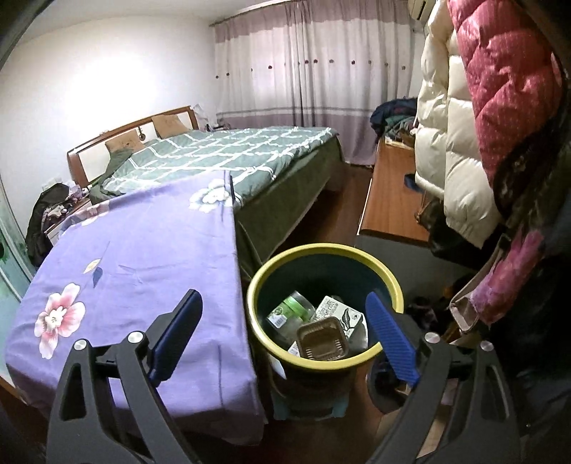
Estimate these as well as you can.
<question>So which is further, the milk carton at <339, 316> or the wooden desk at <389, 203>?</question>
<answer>the wooden desk</answer>
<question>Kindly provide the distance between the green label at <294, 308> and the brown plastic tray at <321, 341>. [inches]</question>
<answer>2.8 inches</answer>
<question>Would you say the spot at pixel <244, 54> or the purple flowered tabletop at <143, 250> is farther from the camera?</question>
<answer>the spot at pixel <244, 54></answer>
